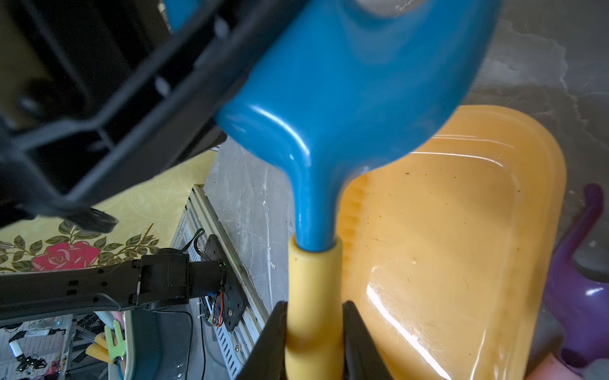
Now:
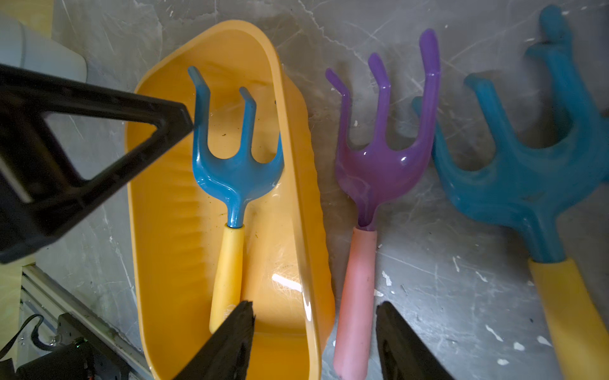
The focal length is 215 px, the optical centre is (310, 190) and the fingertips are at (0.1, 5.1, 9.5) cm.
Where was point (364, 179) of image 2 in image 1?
[588, 317]
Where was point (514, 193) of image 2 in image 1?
out of view
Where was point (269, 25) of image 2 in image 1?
[504, 92]
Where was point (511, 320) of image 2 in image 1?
out of view
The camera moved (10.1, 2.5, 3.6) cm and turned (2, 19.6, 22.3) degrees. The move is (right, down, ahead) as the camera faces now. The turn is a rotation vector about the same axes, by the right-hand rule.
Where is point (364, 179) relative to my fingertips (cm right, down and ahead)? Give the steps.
Same point in image 1: (588, 317)
Lens distortion: small
With the camera's turn undone = (588, 317) rotated by (-2, -19.6, -22.3) degrees = (468, 217)
Shift in x = 468 − 364 = 104 px
Pixels from centre = 468 − 310 = 158 px
Depth = (focal length × move right − pixels from centre × move ahead) / shift = (215 × 10.1 − 158 × 3.6) / 104 = (2171.5 − 568.8) / 104 = 1602.7 / 104 = 15.4 cm
Right of the camera = (x − centre x) × depth / focal length = (364 − 310) × 15.4 / 215 = 3.9 cm
Down from the camera = (y − centre y) × depth / focal length = (179 − 190) × 15.4 / 215 = -0.8 cm
From the fingertips = (right, down, depth) − fingertips = (3.9, -0.8, 15.4) − (0.1, 5.1, 9.5) = (3.8, -5.9, 5.9) cm
Is that point where the fingertips would close? no
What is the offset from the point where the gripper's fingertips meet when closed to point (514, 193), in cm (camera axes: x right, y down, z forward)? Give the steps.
Same point in image 1: out of view, so can't triangulate
Depth by eye ≈ 11.7 cm
Right of the camera = (x − centre x) × depth / focal length = (514 − 310) × 11.7 / 215 = 11.1 cm
Down from the camera = (y − centre y) × depth / focal length = (193 − 190) × 11.7 / 215 = 0.2 cm
From the fingertips = (right, down, depth) − fingertips = (11.1, 0.2, 11.7) − (0.1, 5.1, 9.5) = (11.0, -4.9, 2.2) cm
Is that point where the fingertips would close? no
